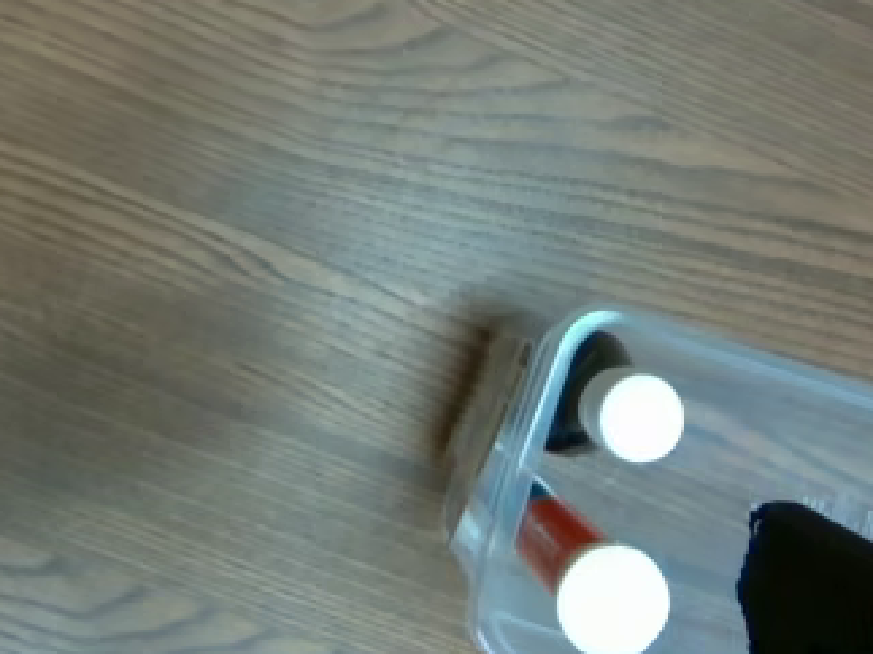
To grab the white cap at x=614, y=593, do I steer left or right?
For the white cap at x=614, y=593, it's right.

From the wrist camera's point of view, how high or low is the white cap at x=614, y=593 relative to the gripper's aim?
Just 5.7 in down.

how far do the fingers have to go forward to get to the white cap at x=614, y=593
Around 4.6 in to go.

